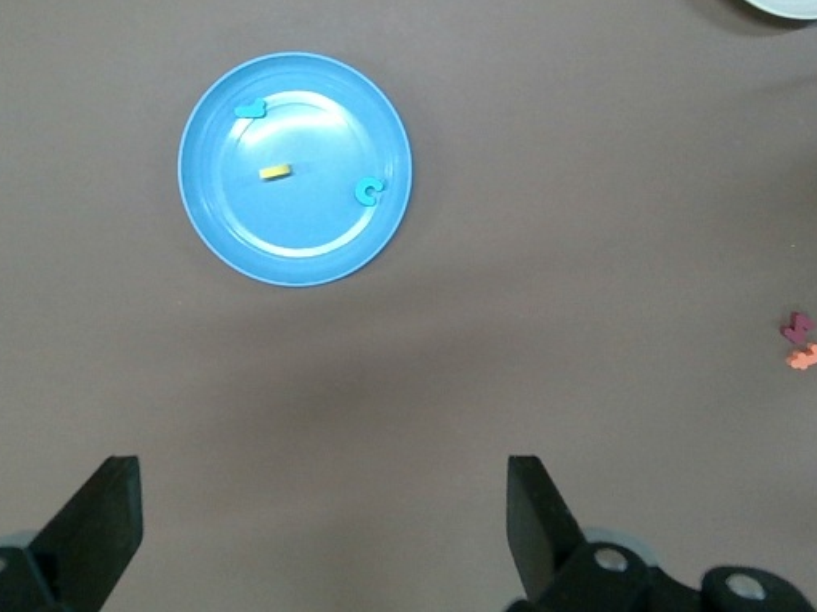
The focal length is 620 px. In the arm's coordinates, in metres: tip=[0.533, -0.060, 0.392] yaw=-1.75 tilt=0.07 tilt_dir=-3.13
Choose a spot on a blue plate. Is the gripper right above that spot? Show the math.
Blue plate: pixel (293, 151)
Going straight down, the gripper lands at: (347, 236)
Error right in the picture ≈ -0.045 m
Error up in the picture ≈ 0.074 m
Picture right, in the arm's axes = (cos(yaw), sin(yaw)) = (cos(-1.75), sin(-1.75)) = (-0.178, -0.984)
Picture up, in the arm's axes = (-sin(yaw), cos(yaw)) = (0.984, -0.178)
Move = error right * picture right + error up * picture up = -0.045 * (-0.178, -0.984) + 0.074 * (0.984, -0.178) = (0.081, 0.031) m
New position = tip + move = (0.533, -0.060) + (0.081, 0.031) = (0.614, -0.029) m
Length of the move = sqrt(0.081^2 + 0.031^2) = 0.087 m
Lined up (within 0.02 m)? 0.087 >= 0.02, so no
